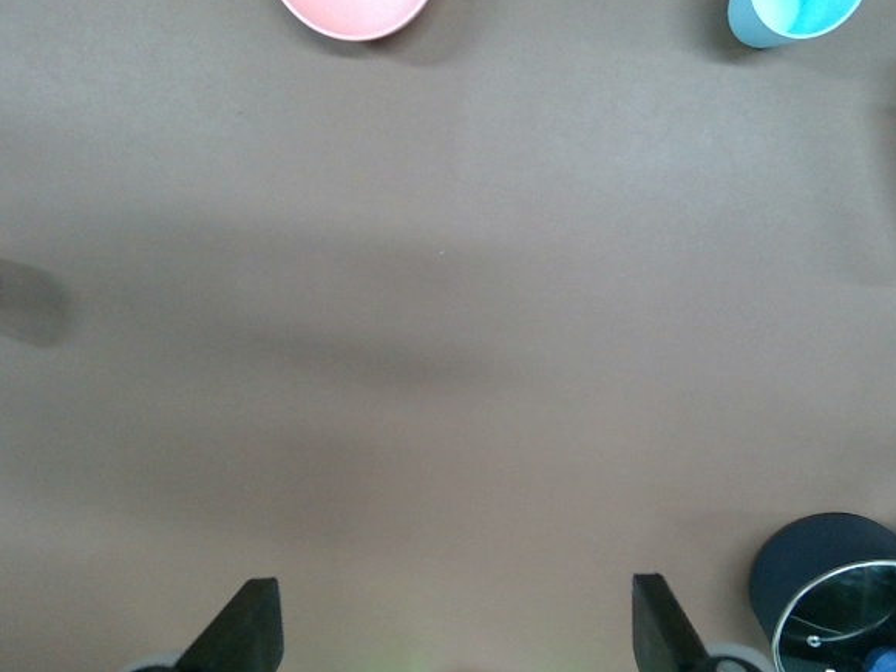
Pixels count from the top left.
How far left or right of the fingertips is the light-blue cup seen at (763, 19)? (Unit: cm)
Right 20.1 cm.
Camera frame question: should the TCP go up or down to point at the light-blue cup seen at (763, 19)?
Up.
By how much should the gripper move forward to bring its tips level with the light-blue cup seen at (763, 19)? (Unit: cm)
28.5 cm.
